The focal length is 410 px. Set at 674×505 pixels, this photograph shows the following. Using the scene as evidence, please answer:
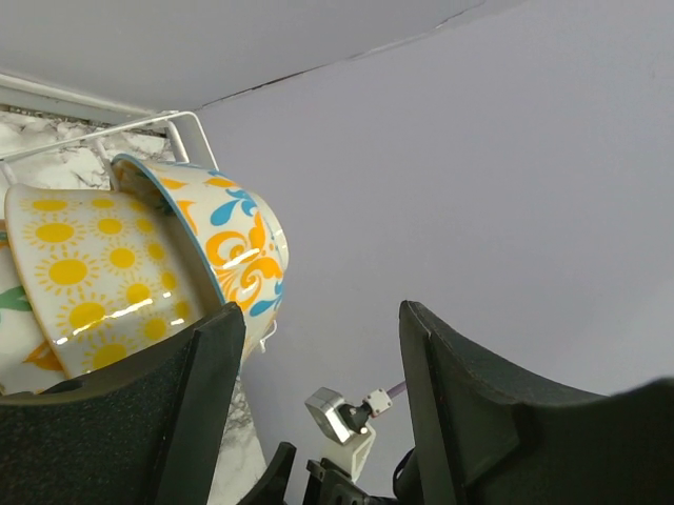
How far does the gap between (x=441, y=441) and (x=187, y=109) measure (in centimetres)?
62.9

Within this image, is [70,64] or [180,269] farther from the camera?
[70,64]

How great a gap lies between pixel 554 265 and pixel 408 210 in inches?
8.16

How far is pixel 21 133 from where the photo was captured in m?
0.361

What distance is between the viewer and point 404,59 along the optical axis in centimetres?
54.7

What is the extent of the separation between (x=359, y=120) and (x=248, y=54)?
6.76 inches

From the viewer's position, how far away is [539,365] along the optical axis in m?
0.568

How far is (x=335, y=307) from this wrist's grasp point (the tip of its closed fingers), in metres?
0.483

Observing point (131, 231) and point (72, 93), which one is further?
point (72, 93)

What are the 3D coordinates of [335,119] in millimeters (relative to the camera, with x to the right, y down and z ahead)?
(-8, -196, 581)

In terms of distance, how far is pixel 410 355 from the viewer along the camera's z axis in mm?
129

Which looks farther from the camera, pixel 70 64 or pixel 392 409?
pixel 392 409

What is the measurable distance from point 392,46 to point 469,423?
56.9cm

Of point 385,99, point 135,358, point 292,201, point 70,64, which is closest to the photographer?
point 135,358

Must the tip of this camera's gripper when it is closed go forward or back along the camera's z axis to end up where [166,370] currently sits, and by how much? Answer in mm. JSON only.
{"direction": "back", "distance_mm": 64}

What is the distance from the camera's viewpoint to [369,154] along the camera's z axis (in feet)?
1.902

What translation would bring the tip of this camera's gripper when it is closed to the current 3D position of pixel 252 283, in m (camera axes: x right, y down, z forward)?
(-0.031, -0.007, 0.029)

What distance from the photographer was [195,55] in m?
0.442

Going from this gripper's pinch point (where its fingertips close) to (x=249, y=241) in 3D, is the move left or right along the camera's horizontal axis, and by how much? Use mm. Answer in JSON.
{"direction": "left", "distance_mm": 33}

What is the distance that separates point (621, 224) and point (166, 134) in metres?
0.633

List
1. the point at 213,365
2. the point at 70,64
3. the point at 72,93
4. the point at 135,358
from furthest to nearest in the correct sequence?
the point at 72,93
the point at 70,64
the point at 213,365
the point at 135,358

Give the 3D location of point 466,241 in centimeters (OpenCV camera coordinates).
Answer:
(17.3, -2.3, 57.0)

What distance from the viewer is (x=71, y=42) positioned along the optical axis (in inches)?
13.94

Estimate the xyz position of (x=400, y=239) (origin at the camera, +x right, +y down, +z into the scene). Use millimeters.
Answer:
(85, -27, 591)

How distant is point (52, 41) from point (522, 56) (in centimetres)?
50.9

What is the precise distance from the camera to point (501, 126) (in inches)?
21.06

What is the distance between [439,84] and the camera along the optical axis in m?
0.543
